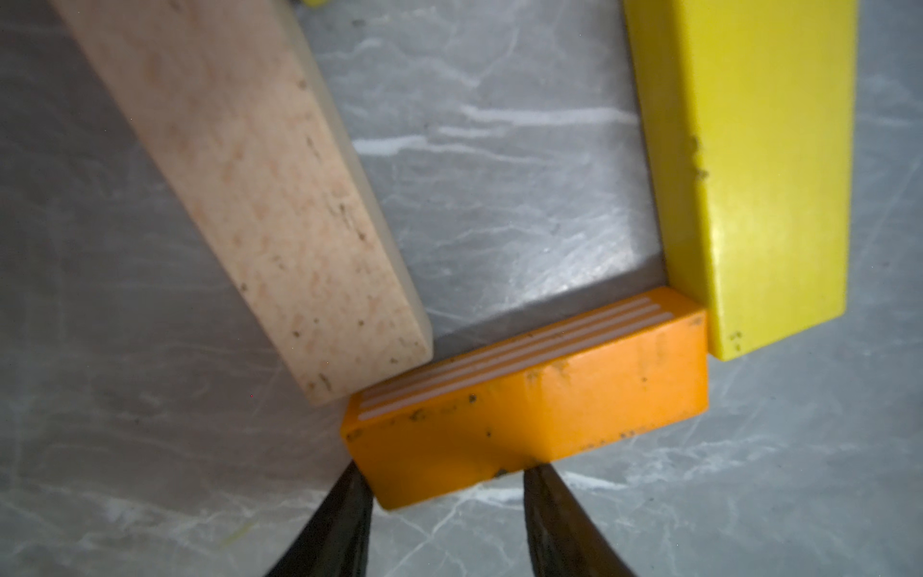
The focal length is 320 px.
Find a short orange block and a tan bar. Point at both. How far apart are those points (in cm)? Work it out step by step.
Short orange block: pixel (524, 399), depth ≈ 7.5 cm
Tan bar: pixel (259, 199), depth ≈ 5.7 cm
Difference across the image ≈ 6.4 cm
Depth difference = 7.5 - 5.7 = 1.8 cm
Total distance = √(difference across the image² + depth difference²) = √(6.4² + 1.8²) = 6.6 cm
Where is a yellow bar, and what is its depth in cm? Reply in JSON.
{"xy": [749, 175], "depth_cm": 6.3}
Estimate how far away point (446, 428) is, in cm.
7.5
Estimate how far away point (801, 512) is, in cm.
11.7
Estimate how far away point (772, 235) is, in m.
0.07
